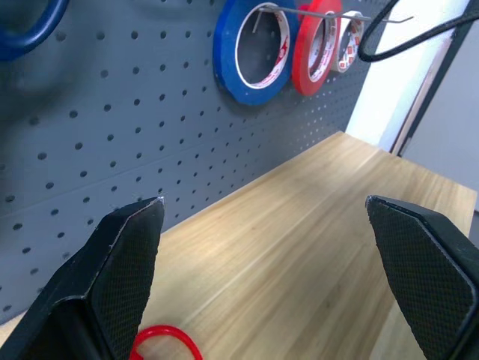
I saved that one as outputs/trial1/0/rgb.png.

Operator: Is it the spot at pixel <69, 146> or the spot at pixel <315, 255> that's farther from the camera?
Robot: spot at pixel <315, 255>
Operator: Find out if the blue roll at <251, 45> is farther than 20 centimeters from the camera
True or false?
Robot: true
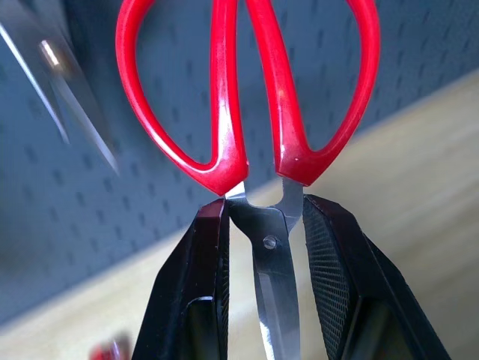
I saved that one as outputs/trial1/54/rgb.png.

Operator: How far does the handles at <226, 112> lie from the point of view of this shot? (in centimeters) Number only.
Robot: 8.7
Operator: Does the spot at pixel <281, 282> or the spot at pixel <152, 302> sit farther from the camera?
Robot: spot at pixel <281, 282>
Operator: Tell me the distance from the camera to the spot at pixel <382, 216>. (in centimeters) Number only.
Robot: 23.4
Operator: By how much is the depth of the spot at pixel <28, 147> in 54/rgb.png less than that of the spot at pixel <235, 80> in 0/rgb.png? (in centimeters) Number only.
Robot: 6.4
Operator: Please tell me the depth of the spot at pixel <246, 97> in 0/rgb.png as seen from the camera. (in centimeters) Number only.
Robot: 30.2
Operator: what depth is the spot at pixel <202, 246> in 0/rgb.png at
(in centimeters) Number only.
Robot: 33.2
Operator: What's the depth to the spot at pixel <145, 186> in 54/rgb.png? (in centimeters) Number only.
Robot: 27.7
